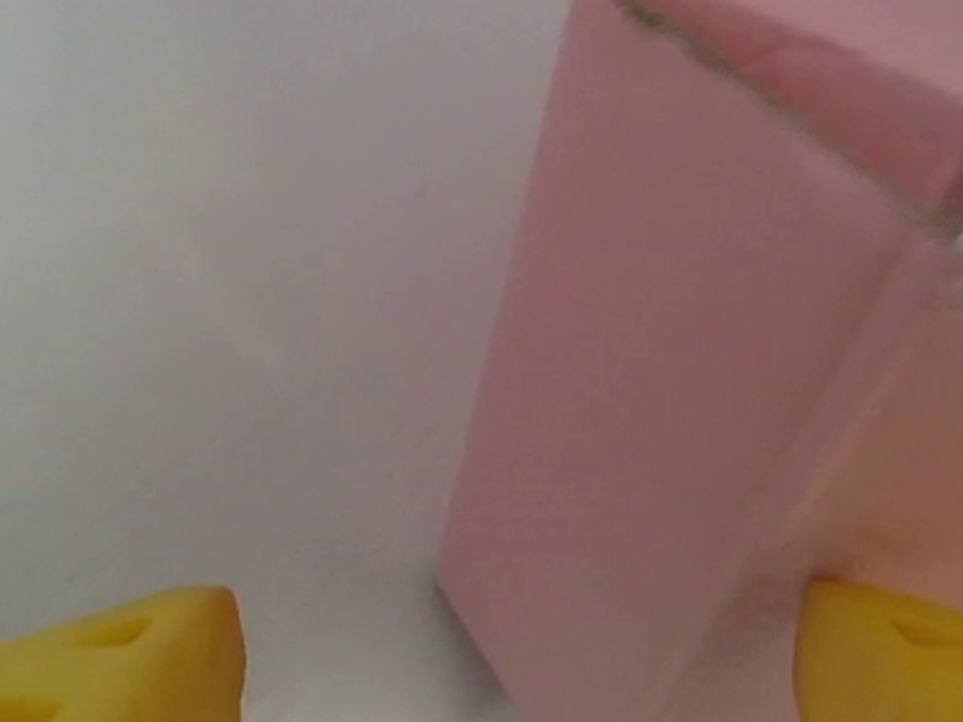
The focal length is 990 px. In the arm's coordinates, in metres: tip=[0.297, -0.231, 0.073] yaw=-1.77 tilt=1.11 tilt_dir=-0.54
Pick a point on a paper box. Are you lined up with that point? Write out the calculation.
Paper box: pixel (692, 348)
Where the gripper would land, going straight down: (276, 704)
Error right in the image: about 0.002 m
Error up in the image: about 0.020 m
Image right, in the arm's axes = (cos(yaw), sin(yaw)) = (cos(-1.77), sin(-1.77)) = (-0.198, -0.980)
Image up, in the arm's axes = (-sin(yaw), cos(yaw)) = (0.980, -0.198)
Move = error right * image right + error up * image up = 0.002 * (-0.198, -0.980) + 0.020 * (0.980, -0.198) = (0.019, -0.006) m
Target = tip + move = (0.297, -0.231) + (0.019, -0.006) = (0.316, -0.237) m
Distance to move = sqrt(0.019^2 + (-0.006)^2) = 0.01992 m
Lined up (within 0.02 m)? 0.01992 < 0.02, so yes
